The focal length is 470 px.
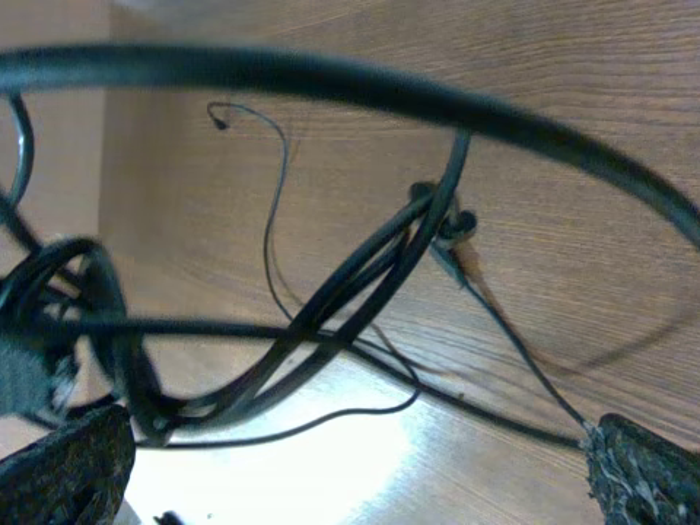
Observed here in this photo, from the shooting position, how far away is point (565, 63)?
0.266 meters

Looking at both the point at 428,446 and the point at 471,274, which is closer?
the point at 471,274

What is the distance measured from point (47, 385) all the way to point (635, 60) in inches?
11.27

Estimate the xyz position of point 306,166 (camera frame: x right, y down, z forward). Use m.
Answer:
(-0.039, -0.087, 0.432)

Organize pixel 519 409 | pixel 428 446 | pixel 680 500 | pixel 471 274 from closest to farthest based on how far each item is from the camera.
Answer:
pixel 680 500 < pixel 519 409 < pixel 471 274 < pixel 428 446

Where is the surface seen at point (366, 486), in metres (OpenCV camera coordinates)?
(0.014, 0.178, 0.376)

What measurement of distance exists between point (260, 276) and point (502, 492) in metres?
0.298

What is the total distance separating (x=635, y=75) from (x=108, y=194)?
2.612 feet

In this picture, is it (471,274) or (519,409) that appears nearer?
(519,409)

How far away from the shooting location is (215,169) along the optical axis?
0.553 meters

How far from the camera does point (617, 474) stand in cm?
8.4

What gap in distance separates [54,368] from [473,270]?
0.821 ft

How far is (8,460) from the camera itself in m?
0.070

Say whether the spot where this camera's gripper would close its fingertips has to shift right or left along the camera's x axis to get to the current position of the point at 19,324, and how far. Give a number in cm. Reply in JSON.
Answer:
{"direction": "left", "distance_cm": 7.4}

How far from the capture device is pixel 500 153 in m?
0.295

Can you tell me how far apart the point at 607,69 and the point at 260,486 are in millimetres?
466

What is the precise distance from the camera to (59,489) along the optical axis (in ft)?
0.244

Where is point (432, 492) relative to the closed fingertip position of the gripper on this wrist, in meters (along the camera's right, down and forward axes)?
(0.055, 0.127, 0.236)

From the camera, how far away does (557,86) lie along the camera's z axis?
269mm

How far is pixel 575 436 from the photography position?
261 mm

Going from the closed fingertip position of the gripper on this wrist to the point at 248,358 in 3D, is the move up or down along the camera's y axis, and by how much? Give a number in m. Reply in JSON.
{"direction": "down", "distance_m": 0.065}

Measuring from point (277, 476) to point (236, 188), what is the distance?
0.298 m

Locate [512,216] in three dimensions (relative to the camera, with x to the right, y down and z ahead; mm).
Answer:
(101, -28, 289)

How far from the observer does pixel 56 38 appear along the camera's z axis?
766 mm

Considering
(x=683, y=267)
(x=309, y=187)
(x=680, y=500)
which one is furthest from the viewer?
(x=309, y=187)

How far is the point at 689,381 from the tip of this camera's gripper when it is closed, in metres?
0.207
